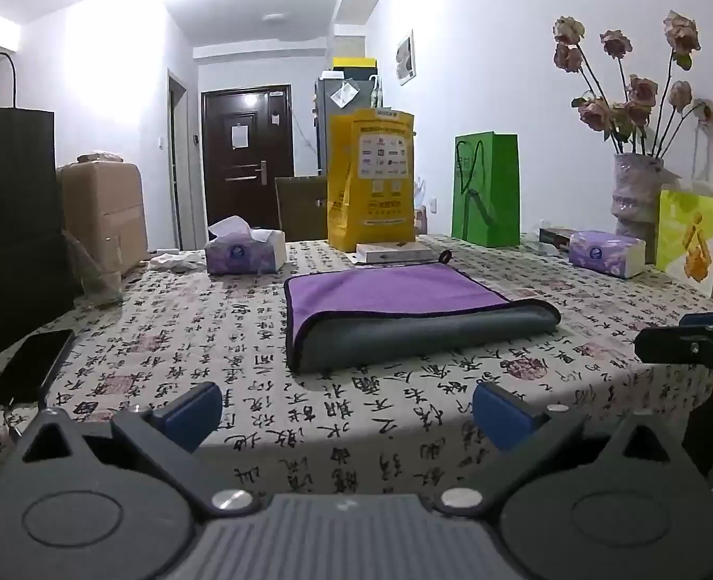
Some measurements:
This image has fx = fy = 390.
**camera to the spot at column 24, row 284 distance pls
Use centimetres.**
It's roughly 40.2 centimetres from the lens.

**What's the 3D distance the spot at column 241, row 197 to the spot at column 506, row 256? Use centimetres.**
Straight line: 455.7 centimetres.

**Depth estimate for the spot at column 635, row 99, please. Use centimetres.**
Approximately 55.8 centimetres.

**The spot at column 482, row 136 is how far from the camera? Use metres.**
It's about 0.845 metres away.

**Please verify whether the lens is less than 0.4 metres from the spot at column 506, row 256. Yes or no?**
no

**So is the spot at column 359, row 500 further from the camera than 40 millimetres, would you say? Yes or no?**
yes

